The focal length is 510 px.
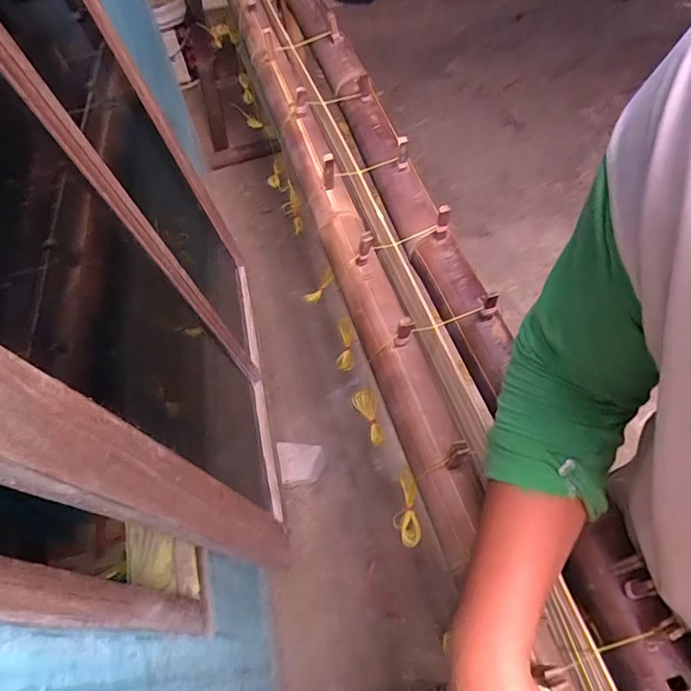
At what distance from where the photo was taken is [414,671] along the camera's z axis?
3.940 feet

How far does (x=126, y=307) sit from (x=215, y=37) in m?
0.94

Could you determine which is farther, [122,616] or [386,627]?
[386,627]

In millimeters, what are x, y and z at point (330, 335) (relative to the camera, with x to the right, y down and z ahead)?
(-48, -32, 1648)

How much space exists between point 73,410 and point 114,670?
28.9 cm

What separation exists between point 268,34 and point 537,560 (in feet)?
2.90

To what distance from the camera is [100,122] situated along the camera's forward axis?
903 mm

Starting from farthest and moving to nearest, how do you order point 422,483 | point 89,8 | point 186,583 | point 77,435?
1. point 186,583
2. point 89,8
3. point 422,483
4. point 77,435

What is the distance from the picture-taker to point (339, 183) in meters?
0.75

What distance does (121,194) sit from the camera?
19.05 inches

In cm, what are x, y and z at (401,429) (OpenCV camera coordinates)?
(6.3, 9.5, 56.9)

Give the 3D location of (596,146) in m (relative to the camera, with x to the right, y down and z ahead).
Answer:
(1.023, -0.810, 2.059)

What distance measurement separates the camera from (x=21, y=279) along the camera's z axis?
78.5 centimetres

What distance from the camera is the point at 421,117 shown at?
6.842 feet

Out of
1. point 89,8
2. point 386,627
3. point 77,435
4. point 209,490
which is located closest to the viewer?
point 77,435

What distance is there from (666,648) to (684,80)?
0.47 meters

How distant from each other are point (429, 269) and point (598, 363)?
0.35m

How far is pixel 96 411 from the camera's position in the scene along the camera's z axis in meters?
0.34

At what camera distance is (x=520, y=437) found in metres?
0.40

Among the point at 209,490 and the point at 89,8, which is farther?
the point at 89,8

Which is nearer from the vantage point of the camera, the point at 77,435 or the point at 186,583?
the point at 77,435

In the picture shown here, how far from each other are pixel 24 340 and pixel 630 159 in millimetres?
951

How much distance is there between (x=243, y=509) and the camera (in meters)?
0.58
